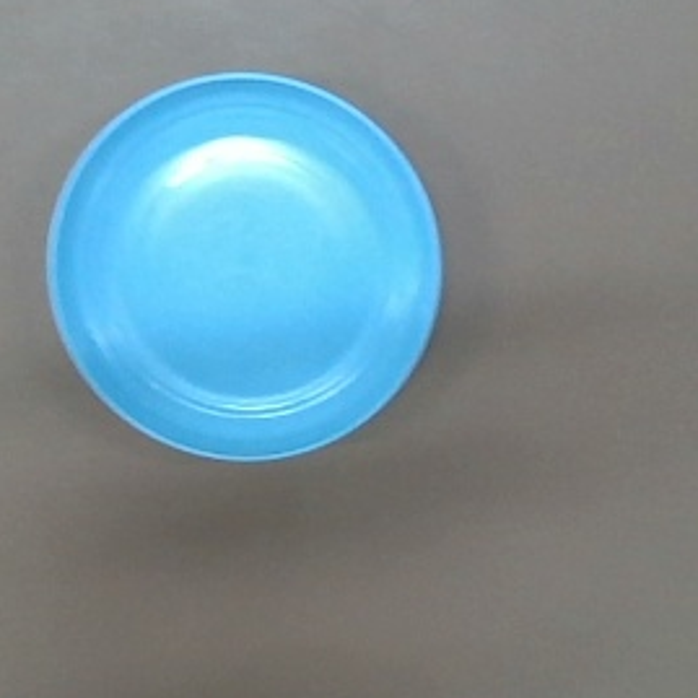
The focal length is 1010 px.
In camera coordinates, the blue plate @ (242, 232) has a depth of 0.52 meters.
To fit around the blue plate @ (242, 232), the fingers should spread 0.20 meters.
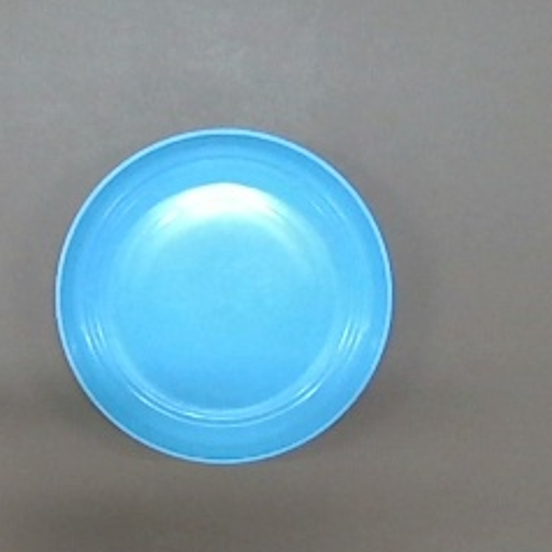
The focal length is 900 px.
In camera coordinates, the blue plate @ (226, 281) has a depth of 0.55 meters.
